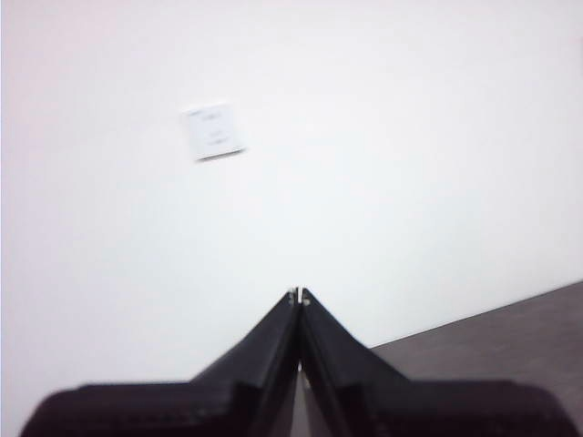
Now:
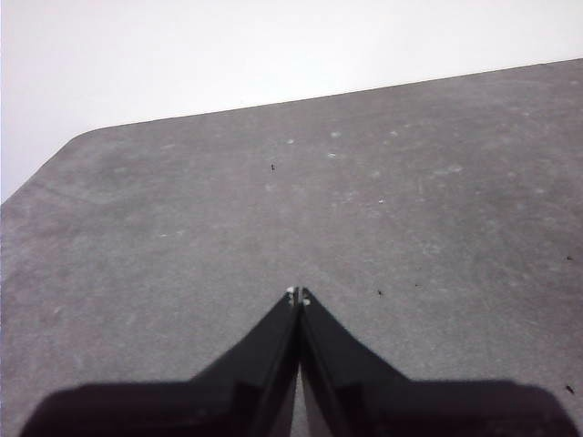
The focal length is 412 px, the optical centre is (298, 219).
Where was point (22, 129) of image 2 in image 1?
out of view
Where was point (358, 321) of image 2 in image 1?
out of view
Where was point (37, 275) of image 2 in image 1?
out of view
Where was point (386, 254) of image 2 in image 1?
out of view
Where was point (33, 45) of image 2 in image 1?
[24, 383]
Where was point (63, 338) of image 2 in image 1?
out of view
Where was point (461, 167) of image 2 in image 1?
out of view
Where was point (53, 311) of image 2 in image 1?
out of view
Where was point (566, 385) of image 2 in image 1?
out of view
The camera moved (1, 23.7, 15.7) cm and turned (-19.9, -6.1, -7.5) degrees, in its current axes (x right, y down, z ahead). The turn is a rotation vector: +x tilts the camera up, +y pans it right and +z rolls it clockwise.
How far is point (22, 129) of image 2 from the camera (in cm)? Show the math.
Same point in image 1: out of view, so can't triangulate
Depth by eye ≈ 72.1 cm
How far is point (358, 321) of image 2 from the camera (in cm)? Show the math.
Same point in image 1: out of view, so can't triangulate
Depth by eye ≈ 28.6 cm
